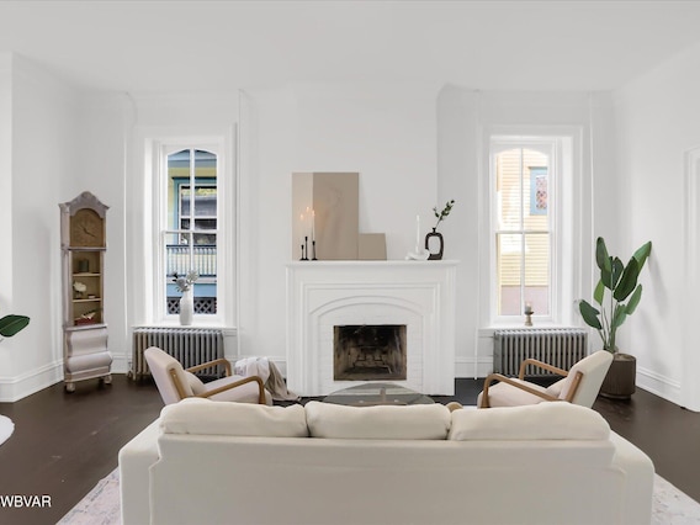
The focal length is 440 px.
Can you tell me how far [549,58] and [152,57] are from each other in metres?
3.89

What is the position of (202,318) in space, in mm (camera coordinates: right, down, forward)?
(-1843, 701, 5530)

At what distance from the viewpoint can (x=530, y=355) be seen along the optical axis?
5.13 meters

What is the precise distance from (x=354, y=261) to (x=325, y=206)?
2.50ft

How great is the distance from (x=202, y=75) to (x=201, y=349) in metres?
3.04

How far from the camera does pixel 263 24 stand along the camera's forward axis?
3.70m

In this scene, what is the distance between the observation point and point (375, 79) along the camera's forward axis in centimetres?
479

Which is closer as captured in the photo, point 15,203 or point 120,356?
point 15,203

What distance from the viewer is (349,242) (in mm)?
4934

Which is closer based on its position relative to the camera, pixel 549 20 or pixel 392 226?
pixel 549 20

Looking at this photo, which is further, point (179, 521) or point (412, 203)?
point (412, 203)

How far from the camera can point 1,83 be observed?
4333mm

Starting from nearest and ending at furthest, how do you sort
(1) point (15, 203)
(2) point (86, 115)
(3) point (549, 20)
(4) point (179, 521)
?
(4) point (179, 521) → (3) point (549, 20) → (1) point (15, 203) → (2) point (86, 115)

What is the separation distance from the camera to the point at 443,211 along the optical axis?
4910 mm

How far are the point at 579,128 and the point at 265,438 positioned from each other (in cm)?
522

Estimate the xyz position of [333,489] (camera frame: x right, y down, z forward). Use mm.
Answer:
(-69, 945, 1843)

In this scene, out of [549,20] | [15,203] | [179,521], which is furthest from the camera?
[15,203]

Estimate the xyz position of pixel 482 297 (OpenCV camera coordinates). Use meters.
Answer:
(1.59, 0.42, 5.36)

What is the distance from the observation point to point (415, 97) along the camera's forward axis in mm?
4981

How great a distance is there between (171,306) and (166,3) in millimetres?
3484

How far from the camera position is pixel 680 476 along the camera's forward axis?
296 cm

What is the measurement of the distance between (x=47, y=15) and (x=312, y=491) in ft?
13.6

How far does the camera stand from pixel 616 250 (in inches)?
210
